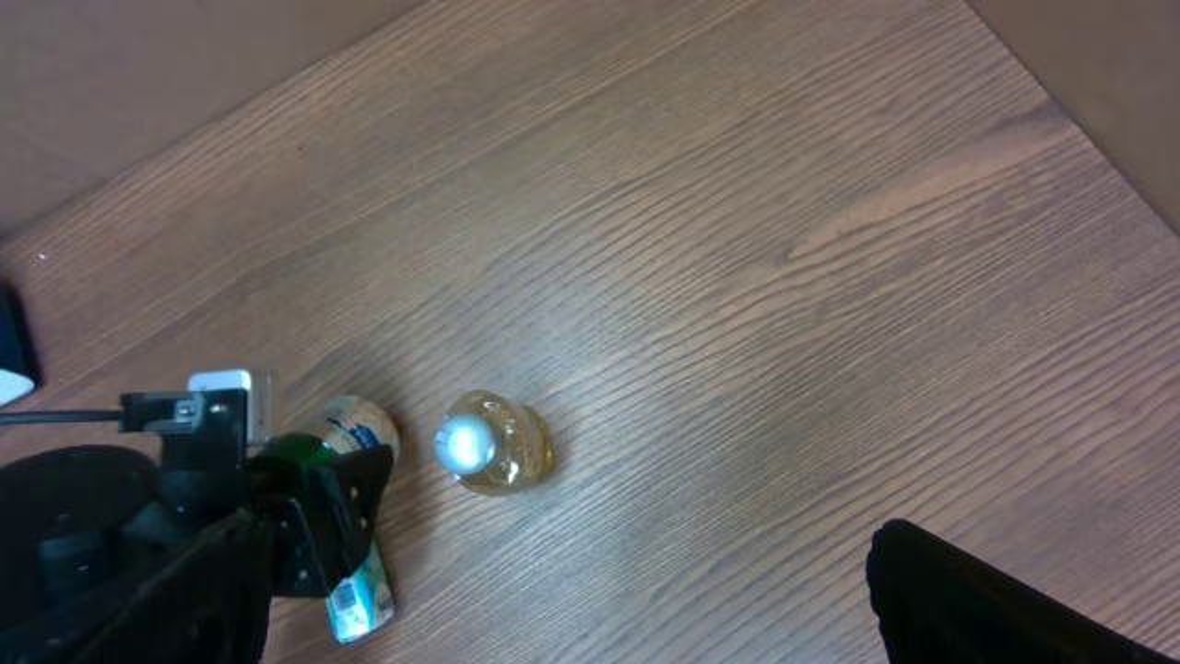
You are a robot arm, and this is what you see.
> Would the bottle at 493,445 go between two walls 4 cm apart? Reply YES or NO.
NO
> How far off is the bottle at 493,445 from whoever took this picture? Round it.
37 cm
